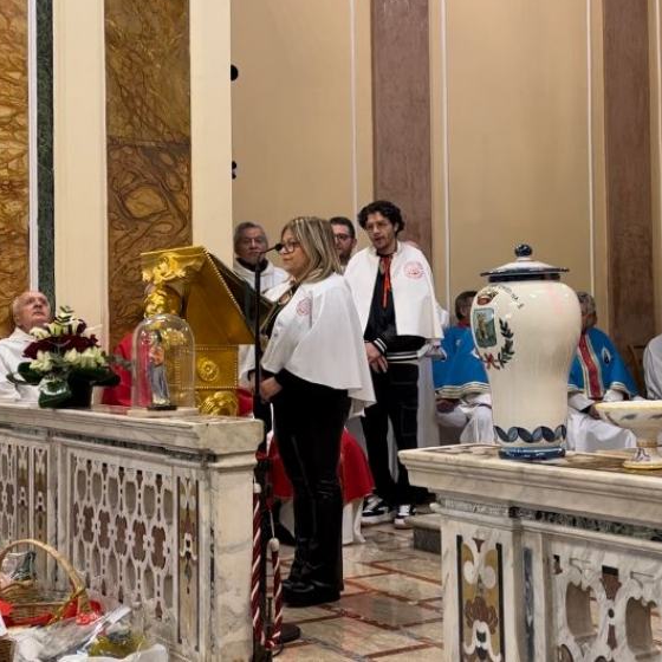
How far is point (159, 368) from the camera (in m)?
4.035
